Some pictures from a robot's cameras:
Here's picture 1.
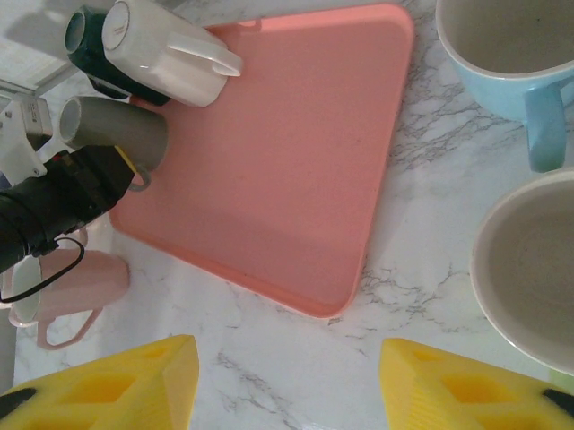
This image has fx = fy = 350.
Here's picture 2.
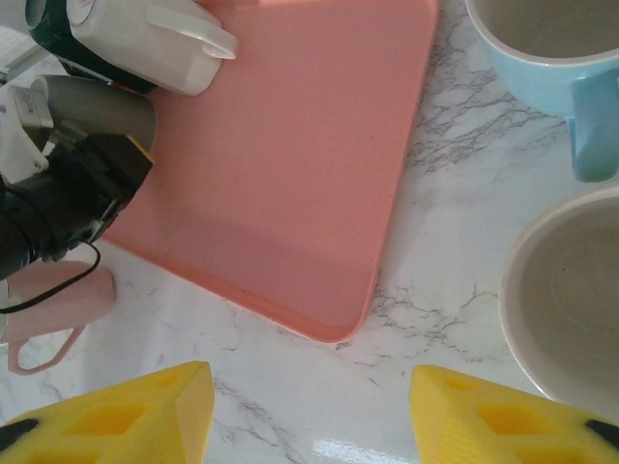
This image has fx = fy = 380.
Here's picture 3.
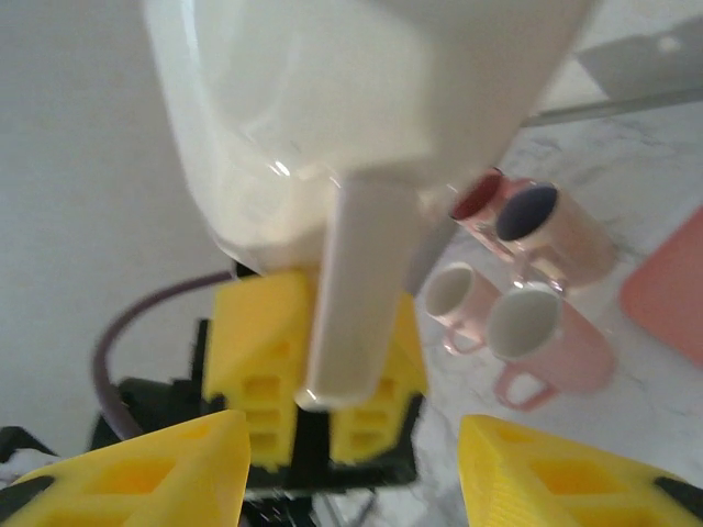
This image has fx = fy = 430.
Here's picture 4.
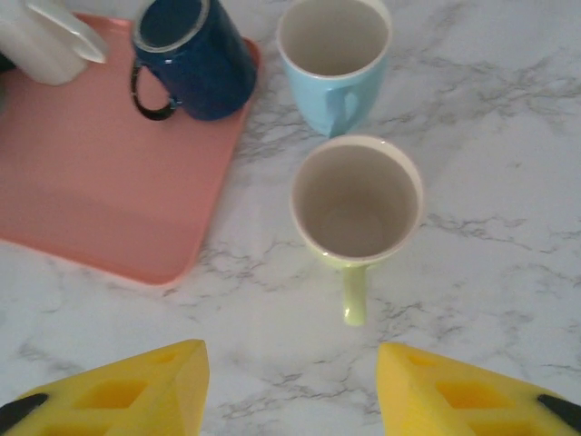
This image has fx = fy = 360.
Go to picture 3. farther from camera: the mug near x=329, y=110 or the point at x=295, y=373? the point at x=295, y=373
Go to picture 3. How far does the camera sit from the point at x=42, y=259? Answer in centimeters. 59.1cm
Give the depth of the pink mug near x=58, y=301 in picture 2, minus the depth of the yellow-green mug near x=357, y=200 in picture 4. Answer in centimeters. 8.3cm
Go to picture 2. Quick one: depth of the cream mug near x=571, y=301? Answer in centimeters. 20.7cm
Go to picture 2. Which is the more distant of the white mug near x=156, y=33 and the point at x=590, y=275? the white mug near x=156, y=33
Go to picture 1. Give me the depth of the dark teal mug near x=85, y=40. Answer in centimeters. 35.9cm
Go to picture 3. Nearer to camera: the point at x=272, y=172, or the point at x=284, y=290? the point at x=272, y=172
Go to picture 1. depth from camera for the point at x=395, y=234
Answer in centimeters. 28.1cm
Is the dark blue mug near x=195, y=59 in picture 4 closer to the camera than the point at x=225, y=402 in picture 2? yes
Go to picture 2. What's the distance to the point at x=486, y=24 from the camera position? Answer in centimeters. 14.7cm
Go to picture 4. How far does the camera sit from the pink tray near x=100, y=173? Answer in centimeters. 36.3cm
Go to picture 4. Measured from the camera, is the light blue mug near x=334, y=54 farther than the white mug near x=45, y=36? no
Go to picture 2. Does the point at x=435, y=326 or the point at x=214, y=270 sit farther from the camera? the point at x=214, y=270
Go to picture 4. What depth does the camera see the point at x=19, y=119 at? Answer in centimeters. 39.6cm
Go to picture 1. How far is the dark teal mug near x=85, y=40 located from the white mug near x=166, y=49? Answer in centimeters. 9.9cm
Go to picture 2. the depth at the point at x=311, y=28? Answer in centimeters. 30.8cm
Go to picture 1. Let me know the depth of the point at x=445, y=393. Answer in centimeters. 6.3cm
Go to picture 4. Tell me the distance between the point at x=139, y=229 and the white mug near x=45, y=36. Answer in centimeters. 21.7cm
